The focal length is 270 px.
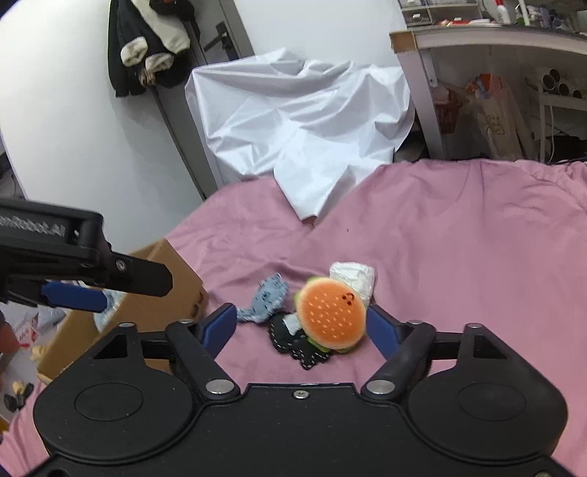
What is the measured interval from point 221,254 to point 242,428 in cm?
38.6

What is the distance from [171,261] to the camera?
0.28 metres

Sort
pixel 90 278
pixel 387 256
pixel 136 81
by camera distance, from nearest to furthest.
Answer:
pixel 90 278 < pixel 387 256 < pixel 136 81

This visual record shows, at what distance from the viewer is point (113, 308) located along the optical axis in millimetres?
267

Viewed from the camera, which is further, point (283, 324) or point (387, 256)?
point (387, 256)

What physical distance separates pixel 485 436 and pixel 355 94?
0.63 metres

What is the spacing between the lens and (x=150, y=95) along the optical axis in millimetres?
1281

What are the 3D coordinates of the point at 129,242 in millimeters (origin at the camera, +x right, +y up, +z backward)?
(-948, -6, -1303)

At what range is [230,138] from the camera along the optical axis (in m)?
0.65

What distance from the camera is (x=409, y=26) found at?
1.674 feet

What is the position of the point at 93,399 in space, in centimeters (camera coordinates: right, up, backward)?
(-4.7, -3.6, -4.1)

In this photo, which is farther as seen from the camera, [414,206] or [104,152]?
[104,152]

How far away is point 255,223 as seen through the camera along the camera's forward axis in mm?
450

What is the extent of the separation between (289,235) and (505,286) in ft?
0.92

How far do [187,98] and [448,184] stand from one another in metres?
0.77

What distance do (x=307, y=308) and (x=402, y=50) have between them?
0.42 metres

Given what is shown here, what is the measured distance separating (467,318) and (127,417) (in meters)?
0.22

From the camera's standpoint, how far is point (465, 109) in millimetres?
601

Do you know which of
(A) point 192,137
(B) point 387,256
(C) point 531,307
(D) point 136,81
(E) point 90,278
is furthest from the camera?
(A) point 192,137

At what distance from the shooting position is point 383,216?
0.33m

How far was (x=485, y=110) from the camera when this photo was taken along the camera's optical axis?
547mm

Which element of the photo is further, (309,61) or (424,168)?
(309,61)

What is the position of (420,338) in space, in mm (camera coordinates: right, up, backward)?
(39, -32, -80)
